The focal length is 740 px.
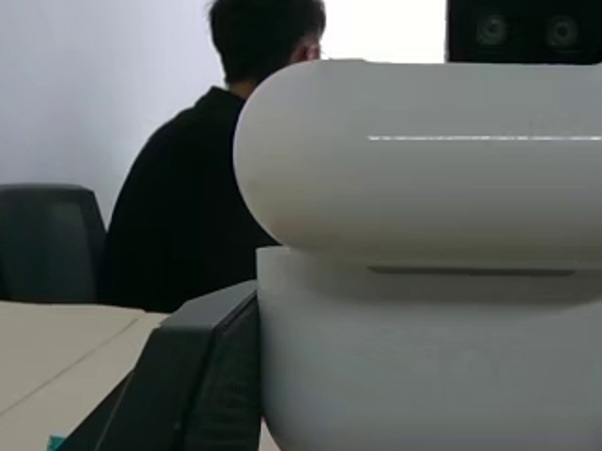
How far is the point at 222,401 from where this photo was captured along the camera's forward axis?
0.076 meters

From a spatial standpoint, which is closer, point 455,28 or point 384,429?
point 384,429

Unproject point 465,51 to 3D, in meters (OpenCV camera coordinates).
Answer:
(0.045, -0.048, 0.198)

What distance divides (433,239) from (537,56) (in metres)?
0.129

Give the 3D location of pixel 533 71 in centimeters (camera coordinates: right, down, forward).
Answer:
(2.5, -1.6, 7.7)

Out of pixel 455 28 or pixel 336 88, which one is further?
pixel 455 28

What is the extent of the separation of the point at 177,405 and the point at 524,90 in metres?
0.046

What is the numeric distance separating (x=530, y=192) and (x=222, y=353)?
0.035 meters

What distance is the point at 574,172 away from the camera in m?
0.070

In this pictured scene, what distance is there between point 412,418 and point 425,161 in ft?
0.101

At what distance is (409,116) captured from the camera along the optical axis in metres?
0.075

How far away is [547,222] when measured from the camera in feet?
0.237

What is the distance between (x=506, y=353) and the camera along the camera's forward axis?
8.0 cm

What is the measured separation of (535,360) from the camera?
8.0 cm

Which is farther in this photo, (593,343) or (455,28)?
(455,28)

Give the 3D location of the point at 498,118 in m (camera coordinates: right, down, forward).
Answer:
(0.020, -0.011, 0.073)

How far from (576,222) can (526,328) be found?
0.048 ft

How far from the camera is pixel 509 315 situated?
8.0 centimetres

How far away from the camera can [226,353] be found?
3.09 inches

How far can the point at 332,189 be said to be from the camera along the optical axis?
0.075 m
